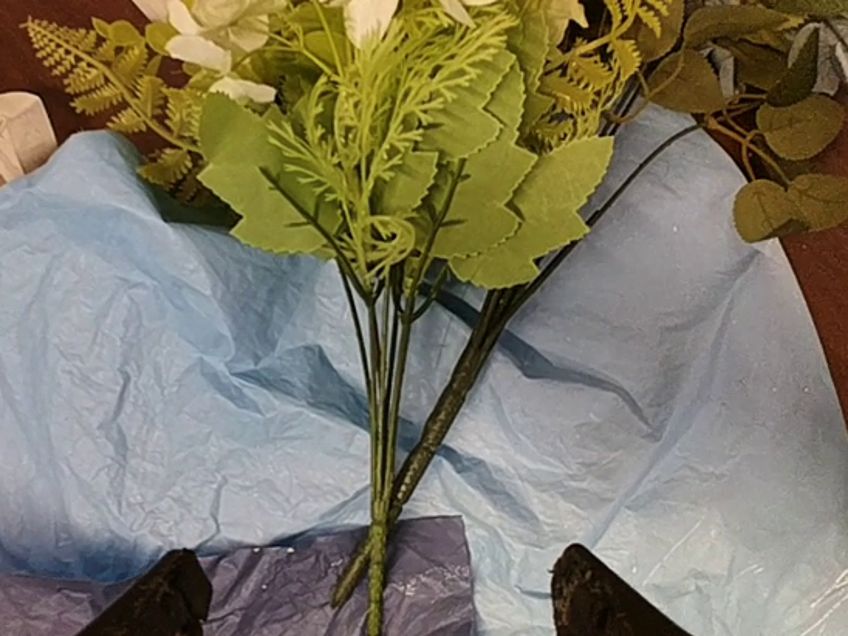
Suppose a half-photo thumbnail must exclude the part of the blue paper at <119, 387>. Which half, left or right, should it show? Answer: Right.
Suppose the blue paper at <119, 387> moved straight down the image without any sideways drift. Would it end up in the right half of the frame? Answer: No.
